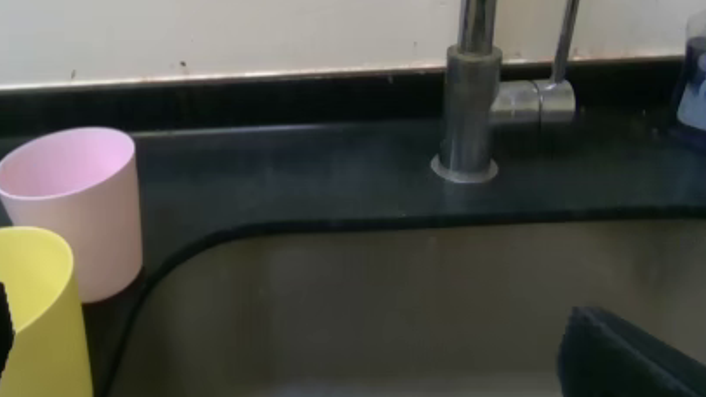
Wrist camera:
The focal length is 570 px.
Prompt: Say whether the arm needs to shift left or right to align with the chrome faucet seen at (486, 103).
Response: right

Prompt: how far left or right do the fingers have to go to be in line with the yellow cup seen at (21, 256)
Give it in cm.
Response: left by 14.2 centimeters

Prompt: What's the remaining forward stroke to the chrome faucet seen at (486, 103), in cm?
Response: around 25.6 centimeters

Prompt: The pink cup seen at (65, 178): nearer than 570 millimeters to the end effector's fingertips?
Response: yes

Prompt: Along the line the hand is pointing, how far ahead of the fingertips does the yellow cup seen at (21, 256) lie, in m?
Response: around 0.124 meters

